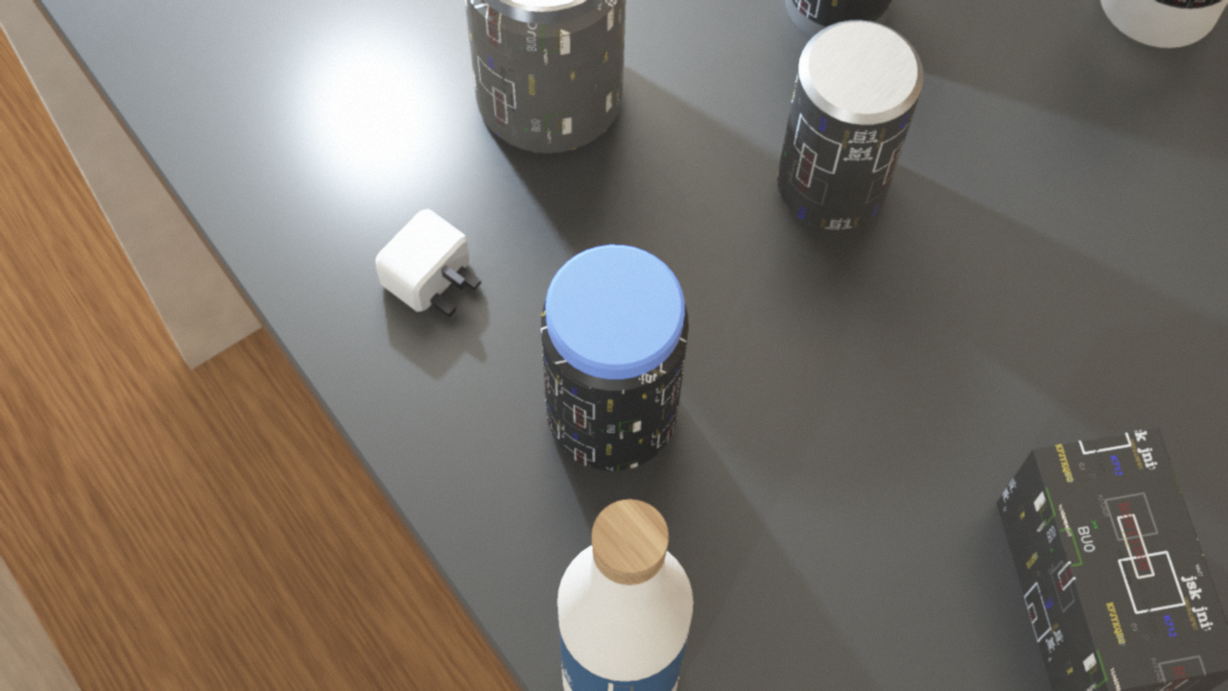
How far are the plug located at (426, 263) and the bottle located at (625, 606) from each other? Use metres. 0.302 meters
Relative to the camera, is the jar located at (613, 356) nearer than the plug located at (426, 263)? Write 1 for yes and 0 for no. 1
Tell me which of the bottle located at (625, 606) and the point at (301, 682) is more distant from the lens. The point at (301, 682)
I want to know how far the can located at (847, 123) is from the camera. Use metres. 0.854 meters
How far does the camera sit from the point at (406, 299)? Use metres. 0.925 meters
